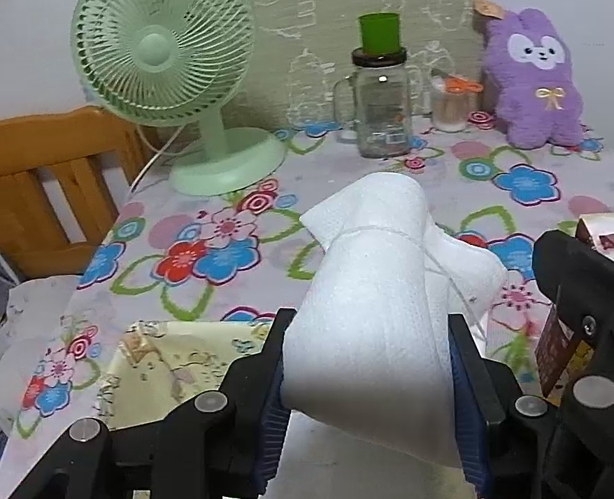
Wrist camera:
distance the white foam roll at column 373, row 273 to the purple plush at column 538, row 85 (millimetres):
537
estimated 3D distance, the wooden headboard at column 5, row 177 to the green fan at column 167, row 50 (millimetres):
595
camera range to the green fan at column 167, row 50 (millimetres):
396
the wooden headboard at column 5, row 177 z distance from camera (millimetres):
731
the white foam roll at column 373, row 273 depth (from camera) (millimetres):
109
